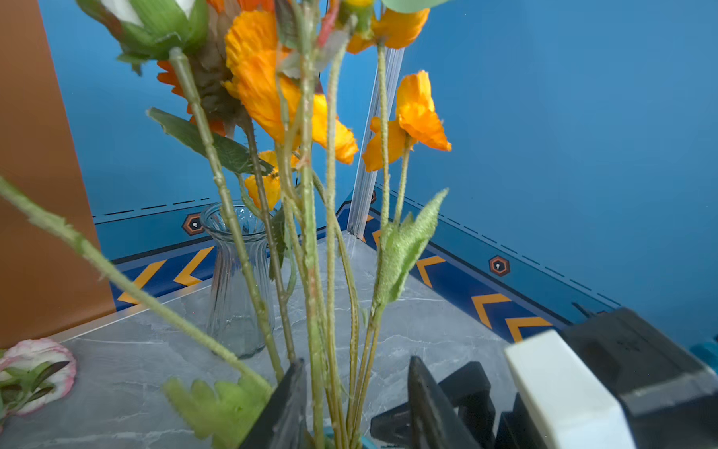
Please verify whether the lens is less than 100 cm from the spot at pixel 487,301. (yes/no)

Yes

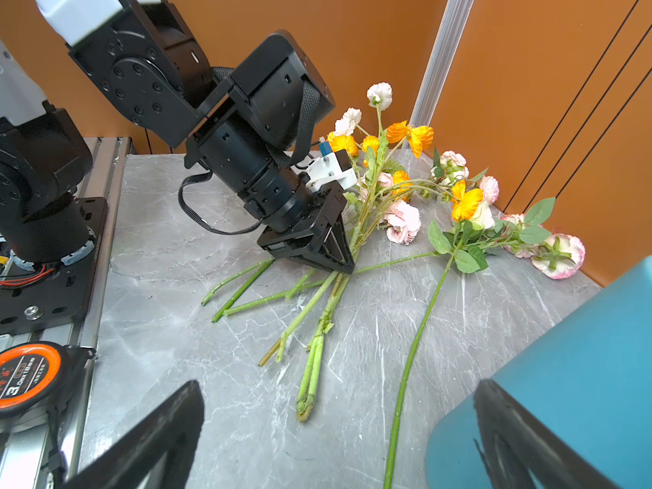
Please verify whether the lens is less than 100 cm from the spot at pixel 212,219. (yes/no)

Yes

